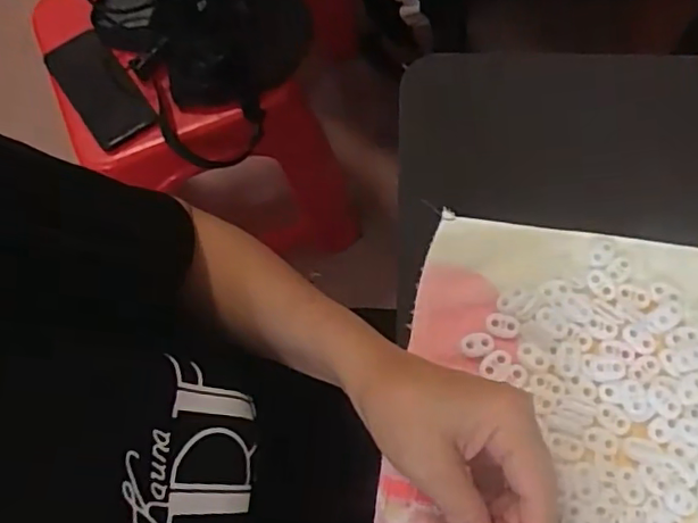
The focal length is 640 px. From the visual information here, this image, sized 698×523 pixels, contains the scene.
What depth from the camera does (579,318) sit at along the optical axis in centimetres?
41.2

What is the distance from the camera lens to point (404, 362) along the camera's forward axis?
0.34m

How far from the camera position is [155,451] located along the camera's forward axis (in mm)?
310

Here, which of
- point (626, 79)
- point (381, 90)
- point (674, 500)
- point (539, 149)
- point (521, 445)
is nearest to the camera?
point (521, 445)

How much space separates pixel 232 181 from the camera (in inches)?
35.36

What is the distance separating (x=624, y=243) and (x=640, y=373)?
8.7 centimetres

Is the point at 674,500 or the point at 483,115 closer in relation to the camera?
the point at 674,500

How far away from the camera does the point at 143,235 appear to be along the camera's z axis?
43.7 centimetres

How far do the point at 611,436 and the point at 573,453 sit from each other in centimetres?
2.6

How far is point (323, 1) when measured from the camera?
3.885ft

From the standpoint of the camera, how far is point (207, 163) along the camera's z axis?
809 millimetres

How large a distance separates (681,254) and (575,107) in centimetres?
14.7

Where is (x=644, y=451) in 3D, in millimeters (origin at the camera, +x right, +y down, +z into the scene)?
(181, 117, 392)

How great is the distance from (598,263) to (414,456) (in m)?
0.20

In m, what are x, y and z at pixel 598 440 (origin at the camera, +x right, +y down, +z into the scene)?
(0.154, 0.111, 0.395)

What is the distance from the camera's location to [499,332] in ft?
1.37

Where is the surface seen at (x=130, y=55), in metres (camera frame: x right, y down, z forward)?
(-0.282, -0.266, 0.824)

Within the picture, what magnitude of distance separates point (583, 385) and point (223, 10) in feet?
2.10

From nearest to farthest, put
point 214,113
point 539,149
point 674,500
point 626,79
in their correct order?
point 674,500, point 626,79, point 539,149, point 214,113

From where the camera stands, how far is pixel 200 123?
0.81 metres

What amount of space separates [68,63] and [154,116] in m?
0.14

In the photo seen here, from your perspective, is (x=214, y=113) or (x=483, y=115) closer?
(x=483, y=115)

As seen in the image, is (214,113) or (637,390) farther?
(214,113)
